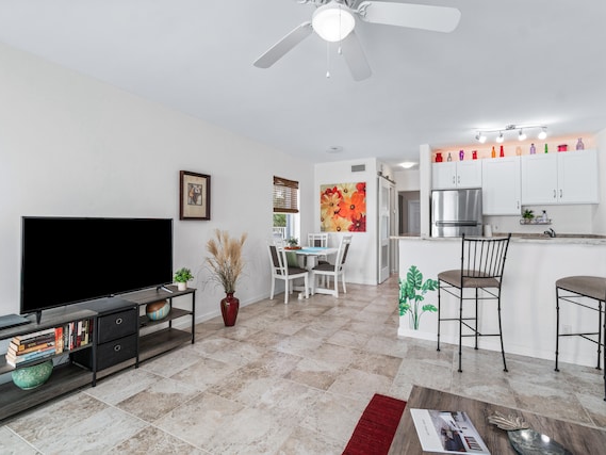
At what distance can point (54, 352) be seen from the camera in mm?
2215

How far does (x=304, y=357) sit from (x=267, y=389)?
592 millimetres

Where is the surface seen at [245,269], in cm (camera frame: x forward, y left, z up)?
(469, 88, -64)

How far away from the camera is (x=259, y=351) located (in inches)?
118

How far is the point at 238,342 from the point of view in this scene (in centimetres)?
322

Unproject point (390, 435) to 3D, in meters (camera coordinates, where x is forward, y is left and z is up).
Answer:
(1.69, -0.50, -1.19)

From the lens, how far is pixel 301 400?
2.16 m

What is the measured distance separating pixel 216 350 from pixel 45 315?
4.58ft

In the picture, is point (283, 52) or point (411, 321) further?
point (411, 321)

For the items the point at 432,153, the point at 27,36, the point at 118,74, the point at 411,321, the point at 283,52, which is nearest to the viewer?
the point at 283,52

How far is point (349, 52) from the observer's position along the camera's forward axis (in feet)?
5.75

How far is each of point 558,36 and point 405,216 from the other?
21.9 feet

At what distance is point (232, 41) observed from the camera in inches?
87.0

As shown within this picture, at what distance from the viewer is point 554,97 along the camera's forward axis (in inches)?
119

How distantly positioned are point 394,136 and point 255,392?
390cm

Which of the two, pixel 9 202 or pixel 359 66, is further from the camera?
pixel 9 202

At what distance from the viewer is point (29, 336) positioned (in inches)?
82.9

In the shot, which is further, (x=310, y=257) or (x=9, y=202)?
(x=310, y=257)

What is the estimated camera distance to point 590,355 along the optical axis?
2.54 metres

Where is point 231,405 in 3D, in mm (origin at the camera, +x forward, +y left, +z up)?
(2129, 495, -1248)

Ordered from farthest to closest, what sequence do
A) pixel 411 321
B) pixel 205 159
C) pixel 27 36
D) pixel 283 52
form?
pixel 205 159 > pixel 411 321 > pixel 27 36 > pixel 283 52

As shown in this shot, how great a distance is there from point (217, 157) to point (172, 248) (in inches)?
61.6

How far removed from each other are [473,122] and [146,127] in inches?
155
